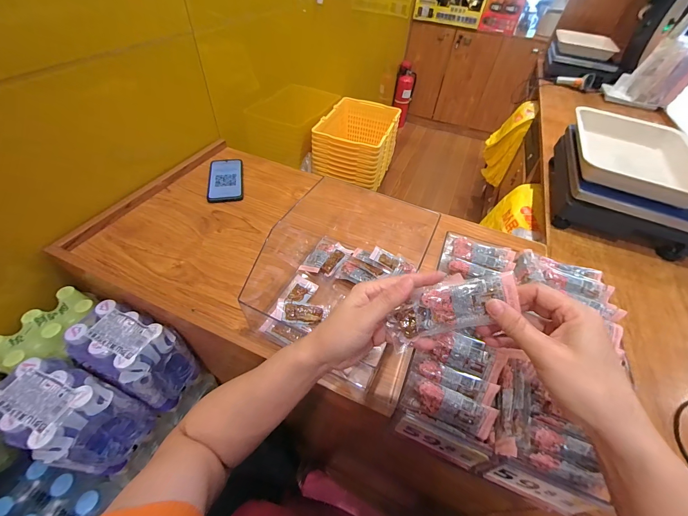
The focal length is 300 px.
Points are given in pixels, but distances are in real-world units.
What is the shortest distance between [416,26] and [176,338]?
2646 millimetres

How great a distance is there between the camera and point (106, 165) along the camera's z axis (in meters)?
0.78

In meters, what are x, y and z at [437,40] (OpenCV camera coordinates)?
(0.686, -1.595, 2.194)

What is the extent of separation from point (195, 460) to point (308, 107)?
1.71 meters

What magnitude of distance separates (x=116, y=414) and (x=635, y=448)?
0.61 metres

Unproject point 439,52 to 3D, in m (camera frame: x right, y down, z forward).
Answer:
(0.713, -1.537, 2.235)

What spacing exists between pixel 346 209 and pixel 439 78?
224.3cm

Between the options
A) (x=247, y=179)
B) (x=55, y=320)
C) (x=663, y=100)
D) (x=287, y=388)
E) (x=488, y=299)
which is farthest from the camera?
(x=663, y=100)

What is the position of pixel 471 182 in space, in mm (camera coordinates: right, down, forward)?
(892, -527, 2091)

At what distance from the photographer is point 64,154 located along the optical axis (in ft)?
2.18

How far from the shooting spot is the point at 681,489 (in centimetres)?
18.4

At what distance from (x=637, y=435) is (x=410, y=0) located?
9.051ft

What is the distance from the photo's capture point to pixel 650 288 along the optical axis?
60.8cm

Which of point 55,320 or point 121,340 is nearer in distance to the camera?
point 121,340

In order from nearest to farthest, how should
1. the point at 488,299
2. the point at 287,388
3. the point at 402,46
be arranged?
the point at 488,299, the point at 287,388, the point at 402,46

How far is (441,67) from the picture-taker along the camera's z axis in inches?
90.88

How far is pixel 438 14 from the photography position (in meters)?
2.12

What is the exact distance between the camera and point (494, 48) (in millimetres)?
2122

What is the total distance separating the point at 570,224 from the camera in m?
0.71

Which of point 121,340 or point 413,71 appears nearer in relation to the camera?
point 121,340

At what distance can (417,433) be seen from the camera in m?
0.34

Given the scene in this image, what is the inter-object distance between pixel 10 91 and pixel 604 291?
0.92 metres

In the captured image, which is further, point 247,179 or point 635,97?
point 635,97
